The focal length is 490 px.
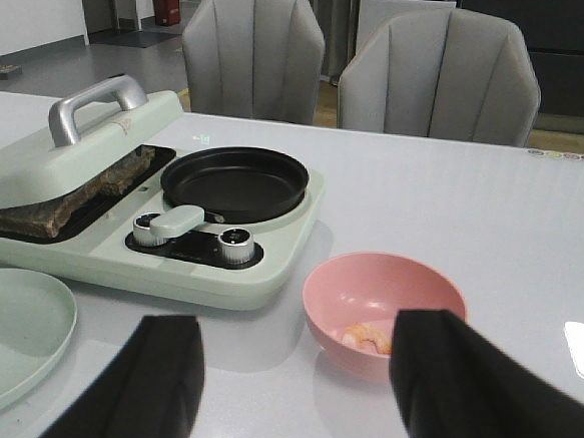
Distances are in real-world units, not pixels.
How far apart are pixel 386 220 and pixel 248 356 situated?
0.937ft

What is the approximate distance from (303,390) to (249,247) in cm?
12.7

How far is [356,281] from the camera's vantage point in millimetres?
453

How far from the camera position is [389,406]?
385 millimetres

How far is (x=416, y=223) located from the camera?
62.8 centimetres

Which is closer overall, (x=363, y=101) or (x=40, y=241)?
(x=40, y=241)

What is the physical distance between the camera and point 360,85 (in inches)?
49.26

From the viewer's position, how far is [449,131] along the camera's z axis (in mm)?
1285

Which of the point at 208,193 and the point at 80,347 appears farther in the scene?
the point at 208,193

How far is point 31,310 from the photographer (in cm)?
45.3

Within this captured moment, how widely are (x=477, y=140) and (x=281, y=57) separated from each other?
78.7 cm

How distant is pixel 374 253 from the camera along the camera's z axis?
0.457 meters

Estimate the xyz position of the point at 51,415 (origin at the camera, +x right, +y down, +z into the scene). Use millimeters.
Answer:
(-175, 143, 361)

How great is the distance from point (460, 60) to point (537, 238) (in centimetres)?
76.9

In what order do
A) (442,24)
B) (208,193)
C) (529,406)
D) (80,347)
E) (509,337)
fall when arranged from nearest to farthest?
1. (529,406)
2. (80,347)
3. (509,337)
4. (208,193)
5. (442,24)

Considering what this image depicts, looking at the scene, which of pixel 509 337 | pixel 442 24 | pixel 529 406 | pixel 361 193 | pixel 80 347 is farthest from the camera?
pixel 442 24

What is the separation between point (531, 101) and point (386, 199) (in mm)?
640

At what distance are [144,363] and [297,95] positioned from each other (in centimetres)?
170.9

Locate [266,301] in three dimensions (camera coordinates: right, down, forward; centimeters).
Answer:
(-2.2, 7.3, 43.8)

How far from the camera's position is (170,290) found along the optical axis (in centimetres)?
43.6

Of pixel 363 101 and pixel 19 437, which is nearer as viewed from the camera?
pixel 19 437

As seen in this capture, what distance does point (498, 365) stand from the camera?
8.2 cm

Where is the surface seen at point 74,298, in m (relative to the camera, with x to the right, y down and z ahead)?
(-0.194, 0.070, 0.441)
